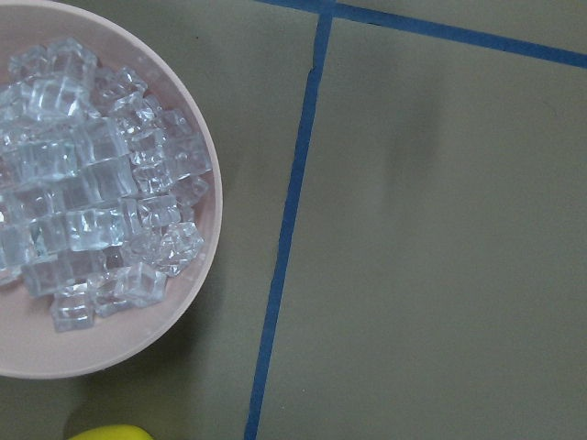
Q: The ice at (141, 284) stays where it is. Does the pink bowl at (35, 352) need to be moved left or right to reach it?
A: Right.
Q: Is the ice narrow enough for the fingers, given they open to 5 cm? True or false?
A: True.
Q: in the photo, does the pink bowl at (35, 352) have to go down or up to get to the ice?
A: Up.
